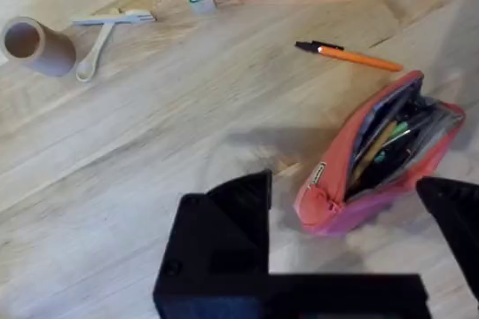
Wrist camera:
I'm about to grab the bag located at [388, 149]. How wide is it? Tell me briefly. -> About 10.1 cm across.
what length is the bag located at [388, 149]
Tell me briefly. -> I'd say 22.1 cm.
